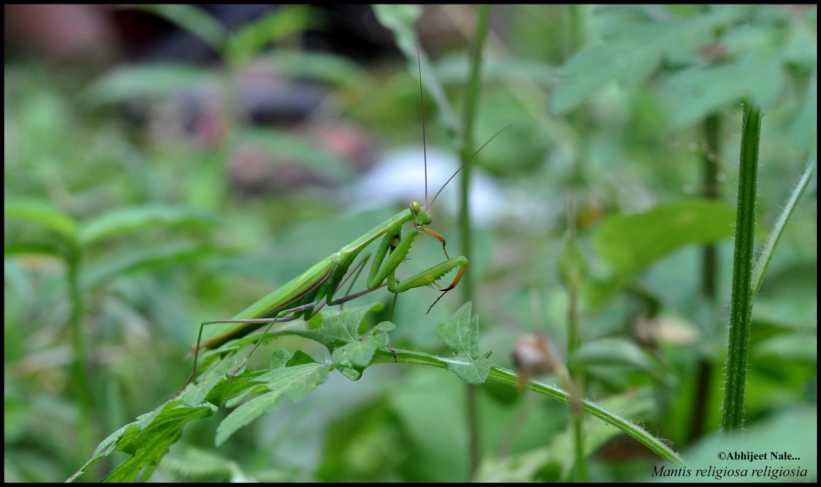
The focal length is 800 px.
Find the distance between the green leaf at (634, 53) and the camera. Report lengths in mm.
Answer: about 180 mm
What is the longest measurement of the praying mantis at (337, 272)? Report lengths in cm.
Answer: about 10 cm
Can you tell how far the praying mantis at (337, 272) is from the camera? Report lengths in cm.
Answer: about 19 cm
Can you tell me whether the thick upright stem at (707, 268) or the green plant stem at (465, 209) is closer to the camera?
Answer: the green plant stem
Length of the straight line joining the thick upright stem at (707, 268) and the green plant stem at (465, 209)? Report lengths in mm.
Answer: about 81 mm
